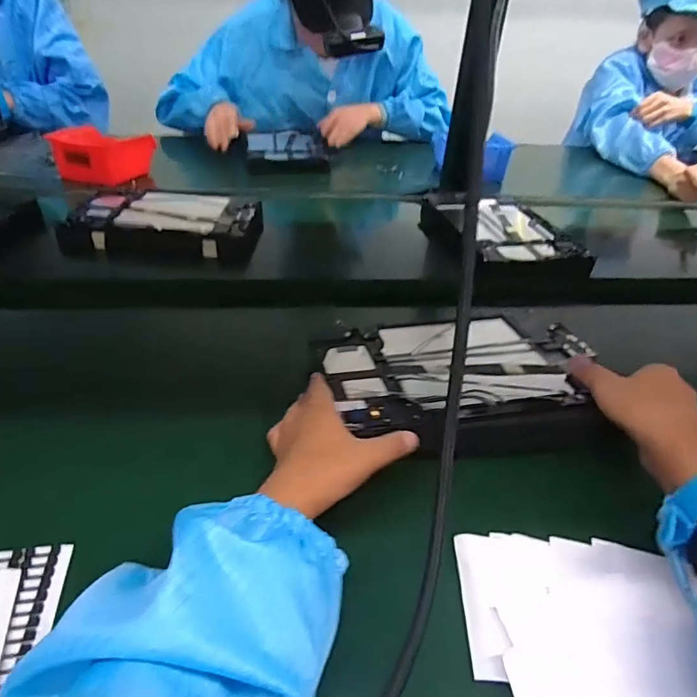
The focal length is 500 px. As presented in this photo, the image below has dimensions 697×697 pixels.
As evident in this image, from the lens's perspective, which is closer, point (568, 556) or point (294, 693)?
point (294, 693)

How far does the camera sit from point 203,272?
646 mm

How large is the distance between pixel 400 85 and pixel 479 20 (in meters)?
0.38

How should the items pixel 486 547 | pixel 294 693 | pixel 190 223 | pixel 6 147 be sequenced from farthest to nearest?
pixel 6 147, pixel 190 223, pixel 486 547, pixel 294 693

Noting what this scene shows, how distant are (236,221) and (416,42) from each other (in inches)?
26.48

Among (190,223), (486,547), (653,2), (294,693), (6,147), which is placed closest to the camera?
(294,693)

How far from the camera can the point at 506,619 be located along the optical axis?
263 millimetres

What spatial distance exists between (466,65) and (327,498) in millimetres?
716

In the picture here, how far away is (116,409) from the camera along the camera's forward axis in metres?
0.53

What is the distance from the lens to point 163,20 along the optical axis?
1804mm

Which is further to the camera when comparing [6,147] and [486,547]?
[6,147]

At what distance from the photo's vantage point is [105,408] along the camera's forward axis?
516 millimetres

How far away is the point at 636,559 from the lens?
30.3cm

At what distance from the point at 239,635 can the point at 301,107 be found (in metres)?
1.10

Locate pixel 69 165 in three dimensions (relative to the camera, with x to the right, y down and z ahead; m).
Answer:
(-0.448, -0.293, 0.785)

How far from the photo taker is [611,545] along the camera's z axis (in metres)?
0.31

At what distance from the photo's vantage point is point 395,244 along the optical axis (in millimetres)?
1177

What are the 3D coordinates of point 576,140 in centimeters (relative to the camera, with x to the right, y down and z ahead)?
(53.8, -49.1, 121.4)

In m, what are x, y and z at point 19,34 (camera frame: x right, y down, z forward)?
(-0.667, -0.634, 0.993)

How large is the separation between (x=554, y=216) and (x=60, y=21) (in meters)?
1.25

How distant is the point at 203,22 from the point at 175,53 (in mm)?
155

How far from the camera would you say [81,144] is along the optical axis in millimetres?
759
